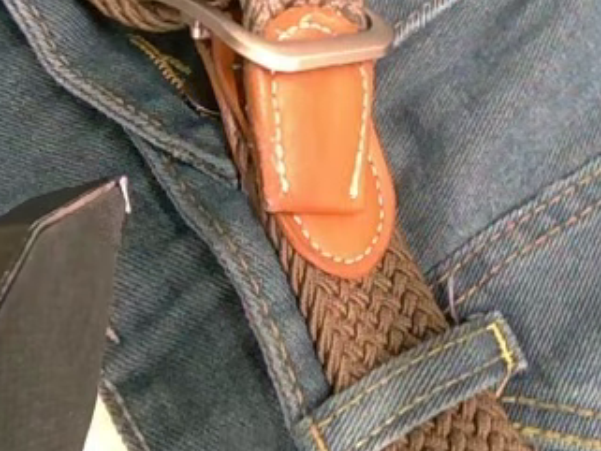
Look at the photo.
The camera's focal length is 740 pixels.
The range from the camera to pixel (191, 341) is 6.2 inches.
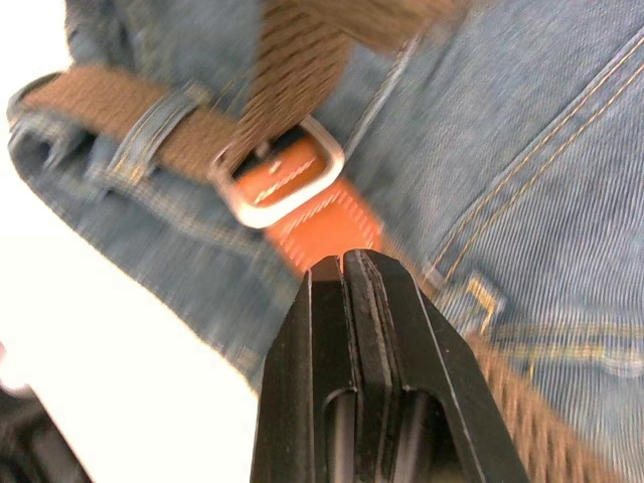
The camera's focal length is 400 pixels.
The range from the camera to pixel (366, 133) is 6.0 inches.
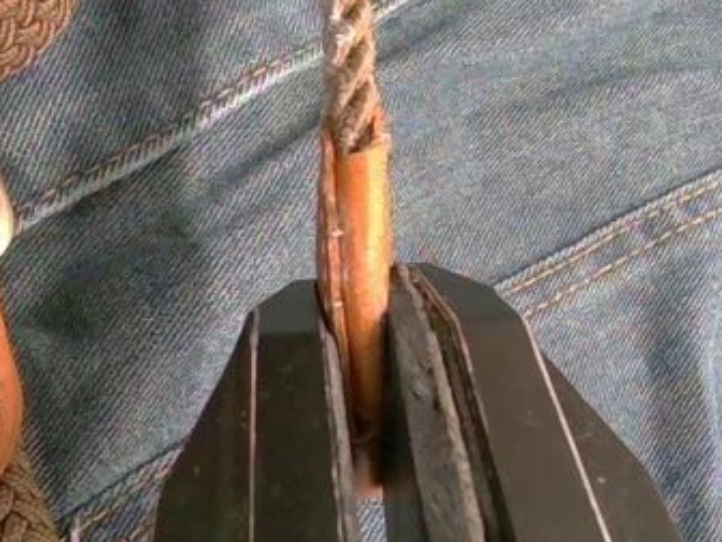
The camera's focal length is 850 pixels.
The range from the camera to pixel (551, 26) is 8.0 inches.
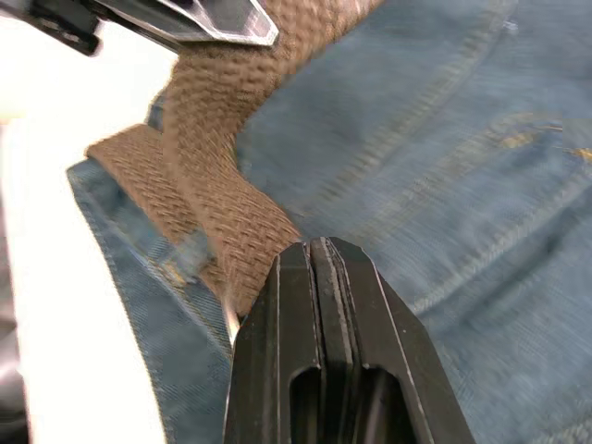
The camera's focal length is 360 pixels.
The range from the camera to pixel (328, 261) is 3.0 inches.
